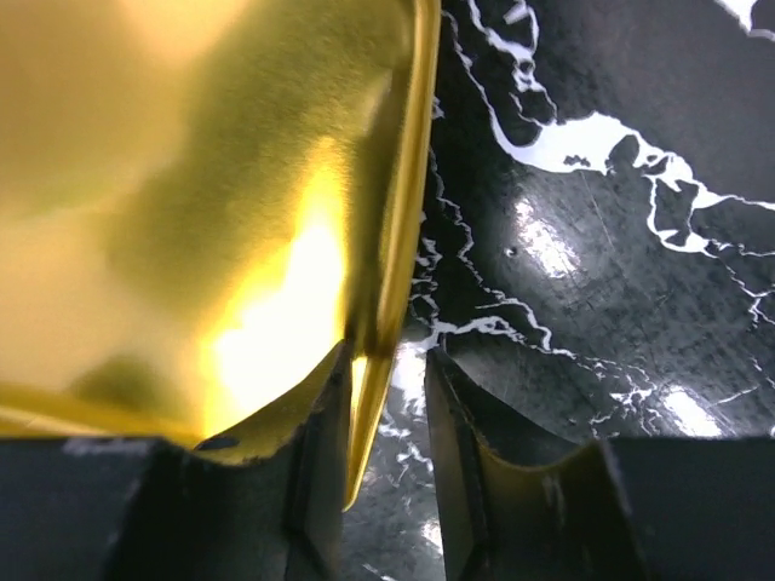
the gold tin @ (213, 160) L/R of the gripper:
left
forward distance from fingertips along the tool axis to the gold tin @ (213, 160):
3.2 cm
